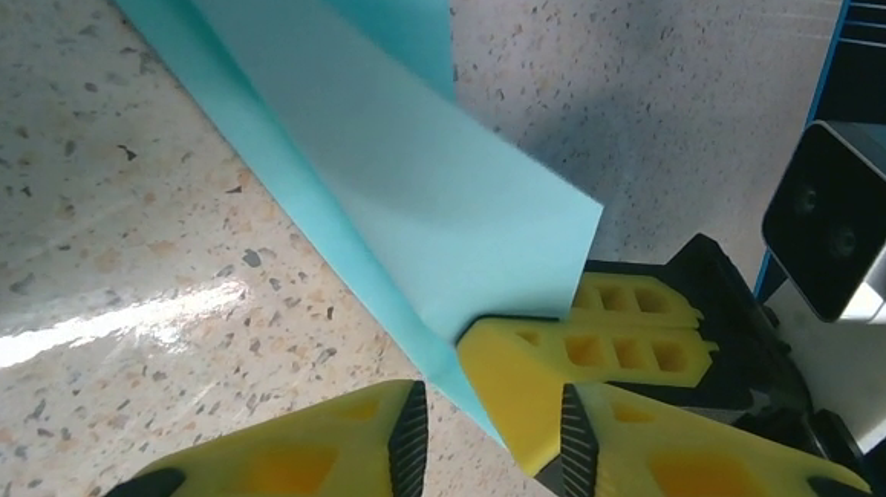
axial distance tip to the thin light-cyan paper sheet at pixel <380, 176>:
1.6 in
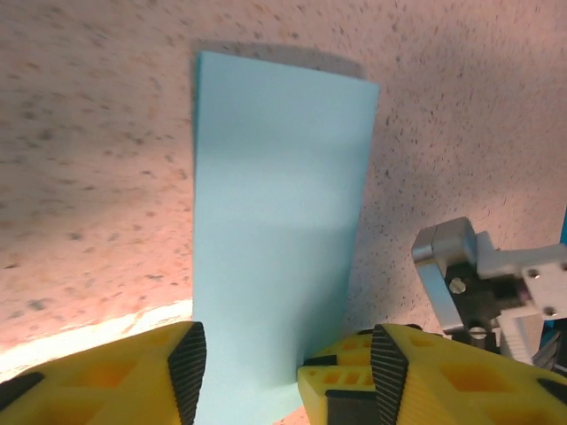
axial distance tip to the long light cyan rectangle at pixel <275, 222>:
3.3 in
